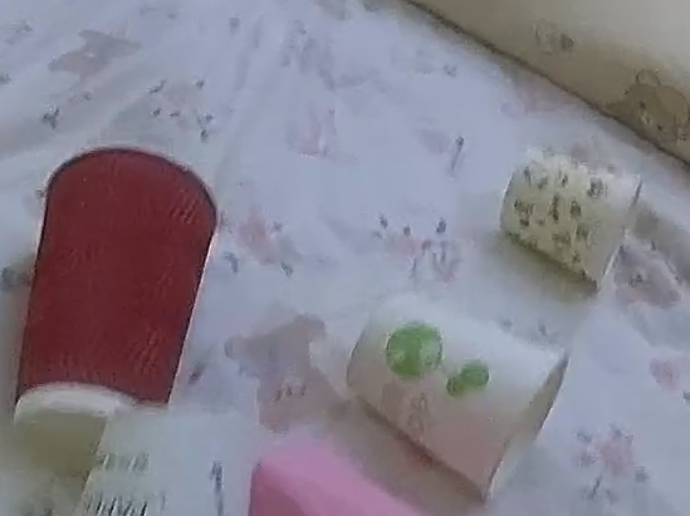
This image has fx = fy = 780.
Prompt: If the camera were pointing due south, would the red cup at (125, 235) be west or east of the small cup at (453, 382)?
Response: East.

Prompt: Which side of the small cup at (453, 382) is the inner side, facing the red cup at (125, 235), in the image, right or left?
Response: Left.

